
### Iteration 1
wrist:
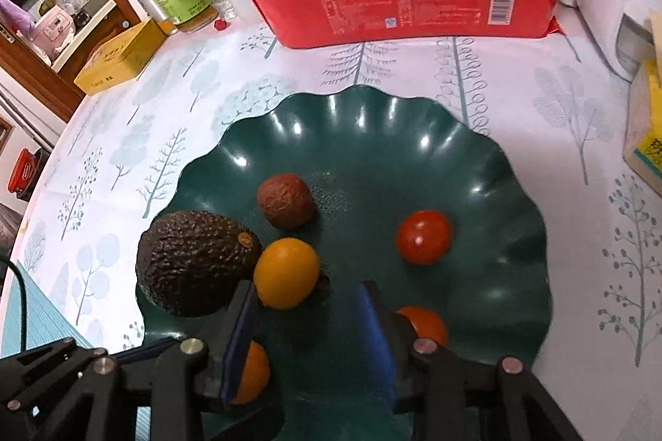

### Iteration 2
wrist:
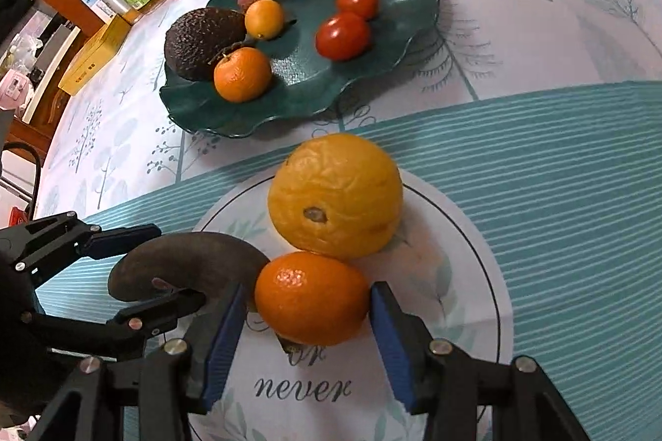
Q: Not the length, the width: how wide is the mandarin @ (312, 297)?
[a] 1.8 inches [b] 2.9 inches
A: a
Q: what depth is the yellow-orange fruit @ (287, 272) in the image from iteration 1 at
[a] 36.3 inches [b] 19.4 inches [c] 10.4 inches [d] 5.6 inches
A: d
